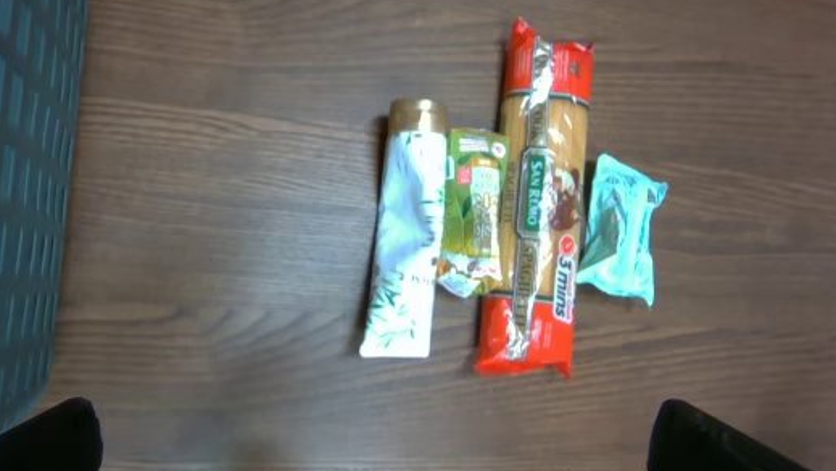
<question>Would you say the green packet at x=469, y=273 is wider than 20 millimetres? Return a boolean.</question>
<answer>true</answer>
<question>How far is the green packet at x=469, y=273 located from the teal packet at x=616, y=266 (millimetres)?</question>
<answer>144 millimetres</answer>
<question>How long is the green packet at x=469, y=273 physically (millimetres)?</question>
<answer>139 millimetres</answer>
